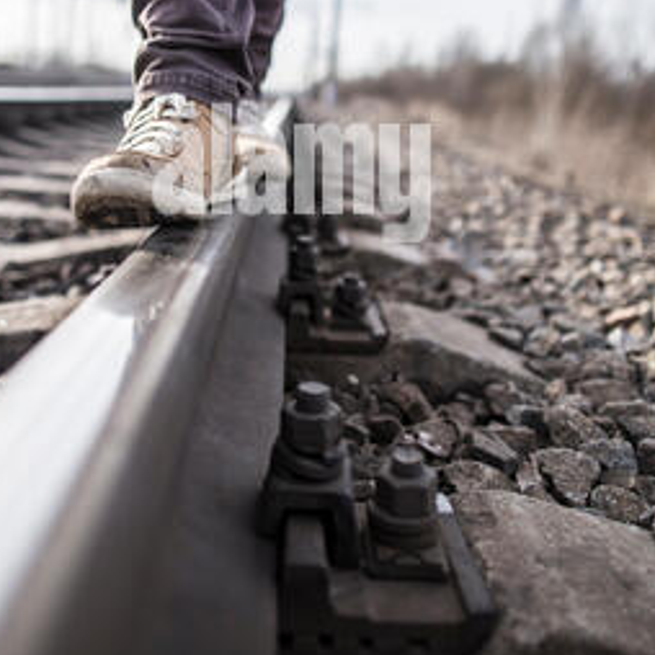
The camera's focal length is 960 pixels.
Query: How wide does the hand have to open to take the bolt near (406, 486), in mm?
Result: ~44 mm
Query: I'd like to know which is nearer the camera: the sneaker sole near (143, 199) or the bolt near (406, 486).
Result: the bolt
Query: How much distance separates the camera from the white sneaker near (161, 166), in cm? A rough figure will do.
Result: ~110 cm
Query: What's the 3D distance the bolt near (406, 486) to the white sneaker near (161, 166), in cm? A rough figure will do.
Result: ~51 cm
